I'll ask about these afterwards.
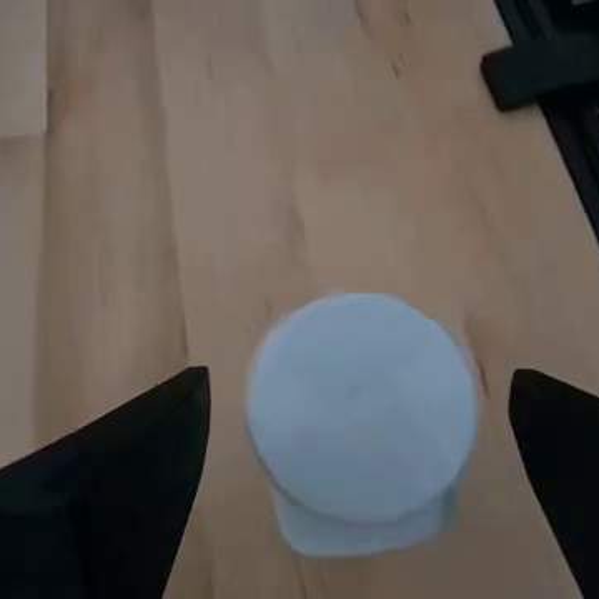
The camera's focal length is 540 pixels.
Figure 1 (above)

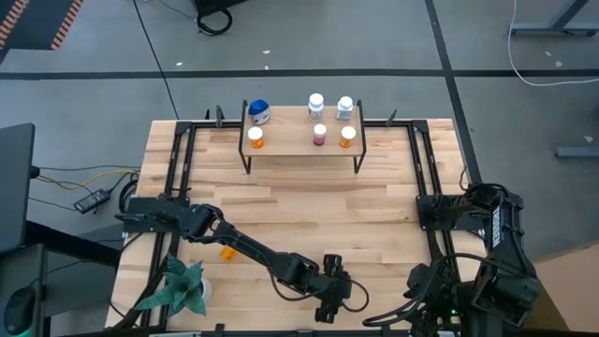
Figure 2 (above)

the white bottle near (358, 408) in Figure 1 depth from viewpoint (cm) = 9
